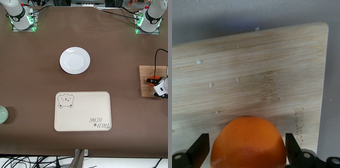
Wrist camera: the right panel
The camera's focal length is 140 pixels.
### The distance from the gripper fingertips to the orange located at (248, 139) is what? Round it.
It's 0.05 m.

